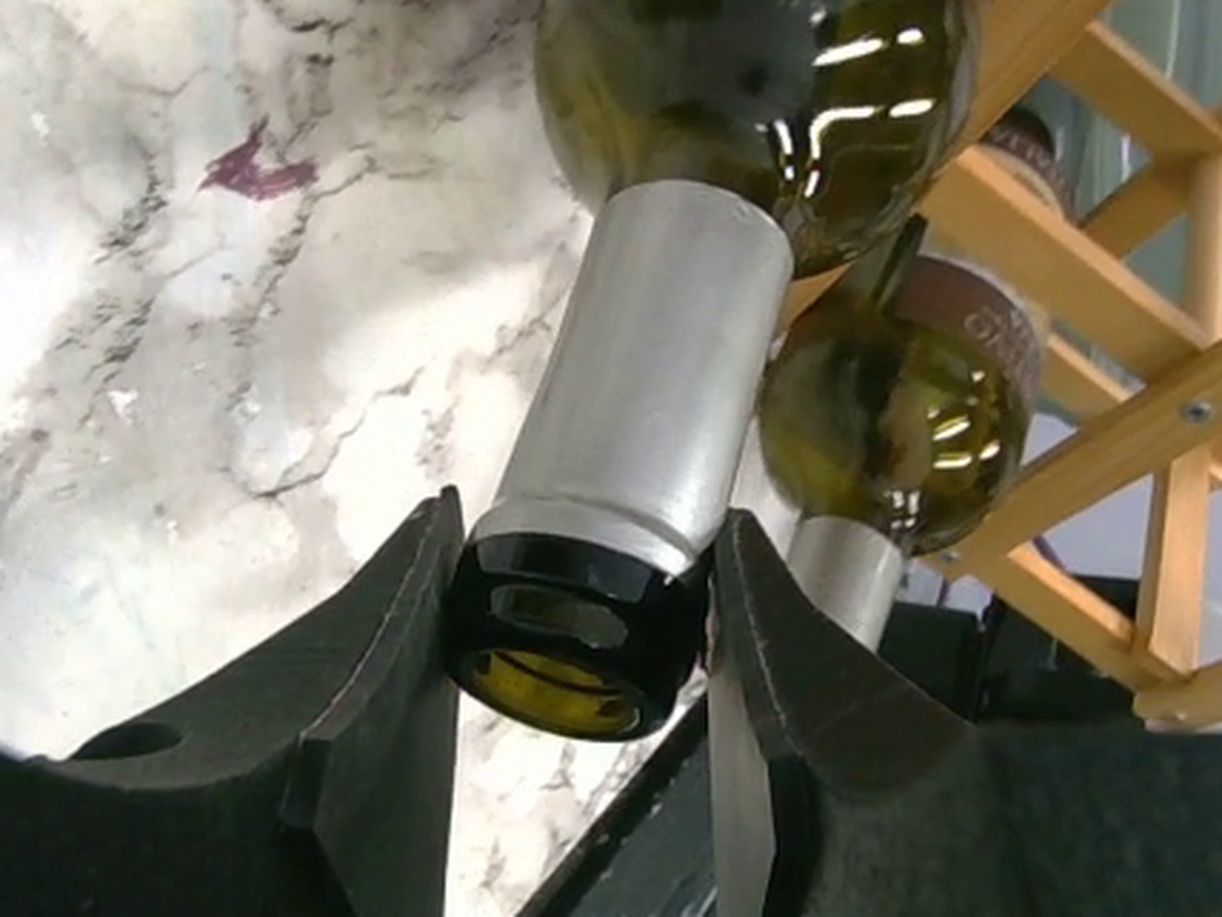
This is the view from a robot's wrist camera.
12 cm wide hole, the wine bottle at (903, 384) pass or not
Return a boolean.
True
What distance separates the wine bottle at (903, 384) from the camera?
About 28.9 cm.
